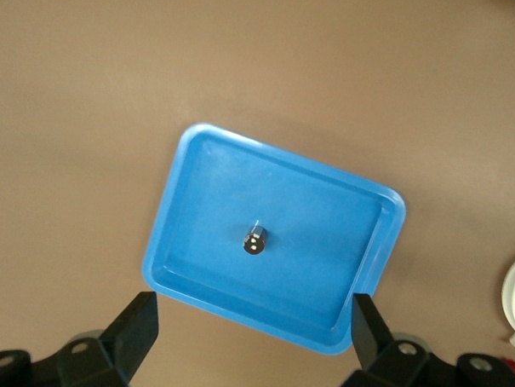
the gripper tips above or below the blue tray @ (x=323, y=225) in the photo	below
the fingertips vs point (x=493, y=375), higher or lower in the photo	higher
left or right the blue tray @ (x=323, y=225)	right
